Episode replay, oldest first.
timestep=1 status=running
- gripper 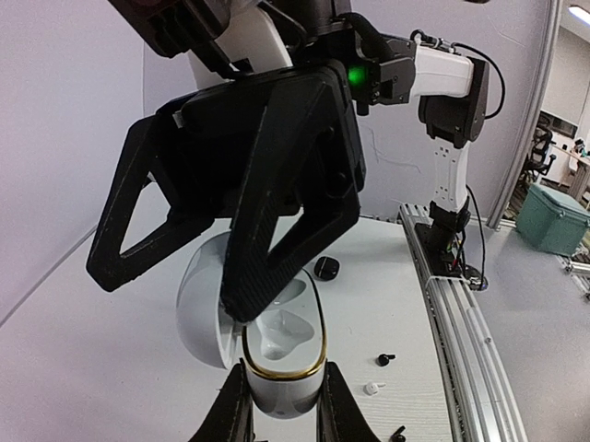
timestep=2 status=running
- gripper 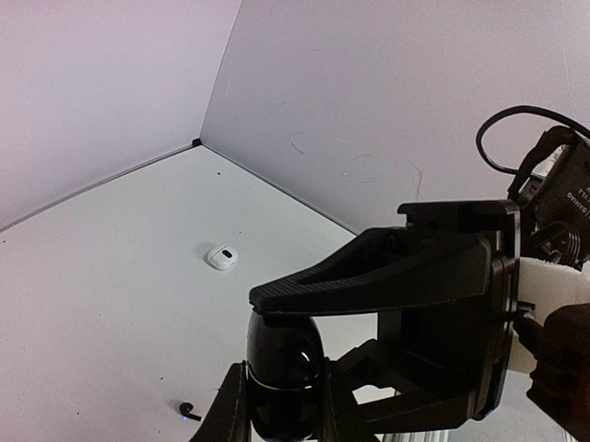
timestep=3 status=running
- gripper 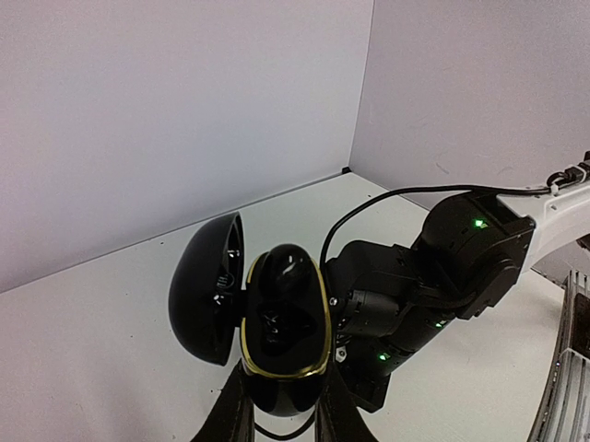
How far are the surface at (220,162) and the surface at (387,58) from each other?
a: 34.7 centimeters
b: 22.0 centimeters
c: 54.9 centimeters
c: 54.9 centimeters
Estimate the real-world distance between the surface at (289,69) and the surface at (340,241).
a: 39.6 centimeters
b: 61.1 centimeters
a: 39.6 centimeters
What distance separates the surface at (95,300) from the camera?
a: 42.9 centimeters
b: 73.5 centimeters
a: 42.9 centimeters
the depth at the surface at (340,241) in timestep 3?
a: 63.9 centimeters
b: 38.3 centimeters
a: 63.9 centimeters
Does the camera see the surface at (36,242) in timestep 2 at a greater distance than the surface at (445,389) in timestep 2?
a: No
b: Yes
b: Yes
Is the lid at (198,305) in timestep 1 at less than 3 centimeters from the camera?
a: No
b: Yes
a: No
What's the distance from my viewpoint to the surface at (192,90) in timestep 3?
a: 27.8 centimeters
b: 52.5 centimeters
b: 52.5 centimeters
